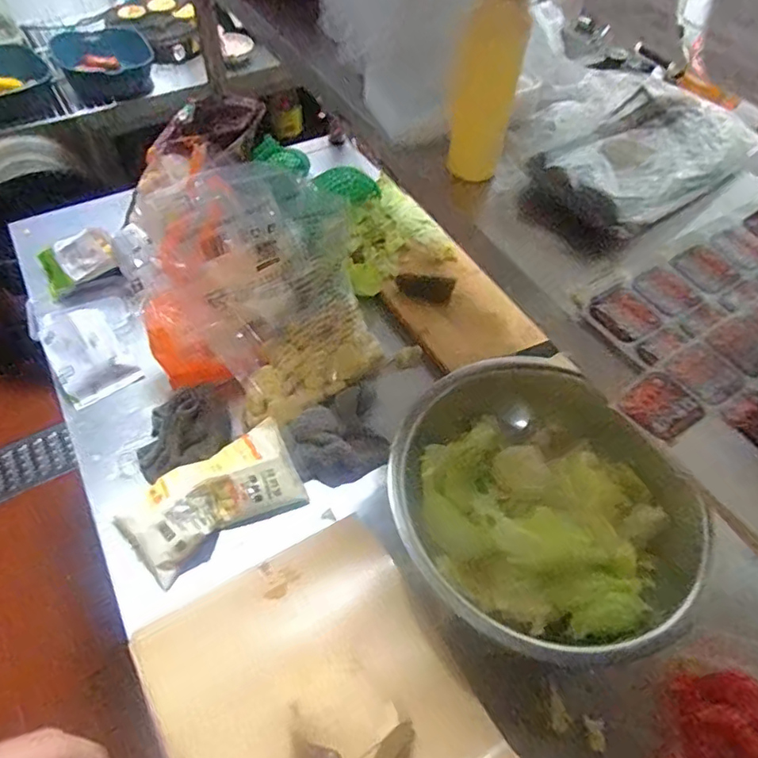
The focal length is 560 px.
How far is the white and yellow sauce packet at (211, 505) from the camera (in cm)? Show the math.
Edges: (133, 551), (289, 454)
Physical size: about 24.6 cm
Apparent size = sqrt((289 - 133)^2 + (551 - 454)^2) = 184 px
Distance = focal length * physical size / apparent size = 560 * 24.6 / 184 = 74.9 cm
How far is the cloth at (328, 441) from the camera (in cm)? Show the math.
Edges: (282, 437), (375, 393)
Physical size: about 15.1 cm
Apparent size = sqrt((375 - 282)^2 + (437 - 393)^2) = 103 px
Distance = focal length * physical size / apparent size = 560 * 15.1 / 103 = 82.1 cm
